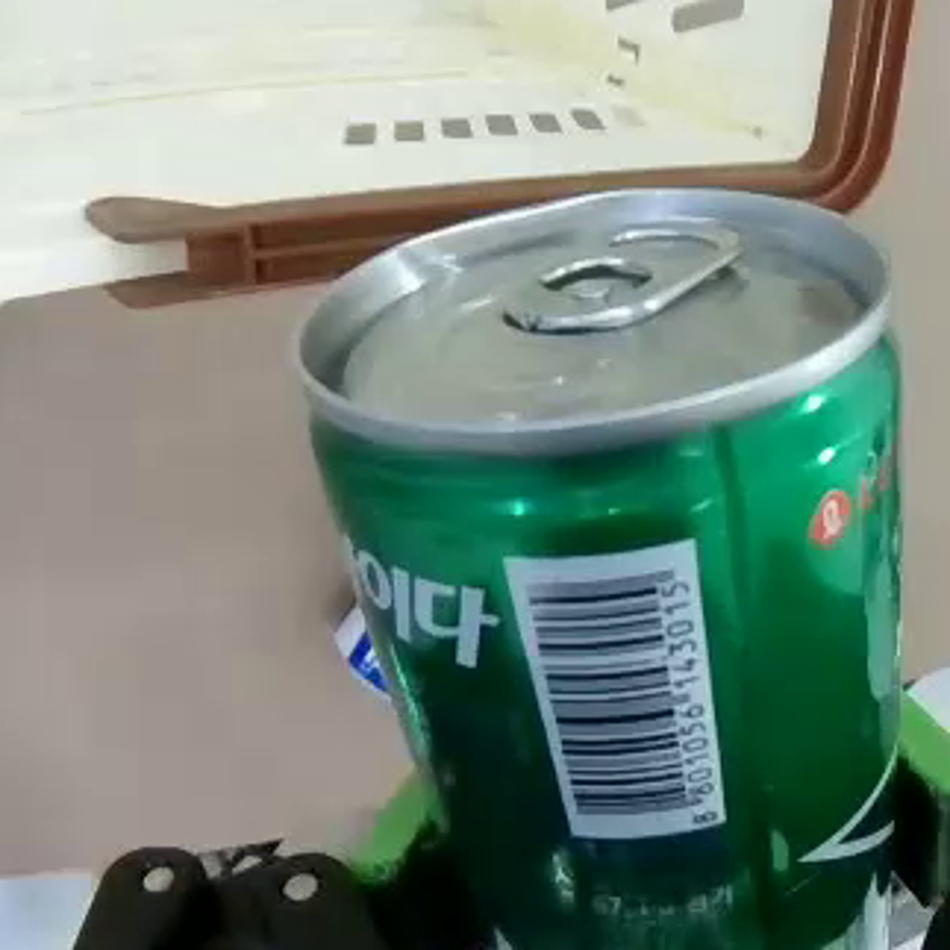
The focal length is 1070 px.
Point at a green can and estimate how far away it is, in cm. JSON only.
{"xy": [604, 416], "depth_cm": 8.2}
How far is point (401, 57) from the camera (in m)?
0.30
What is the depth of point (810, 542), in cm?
9.0
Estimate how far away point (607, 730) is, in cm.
9.2
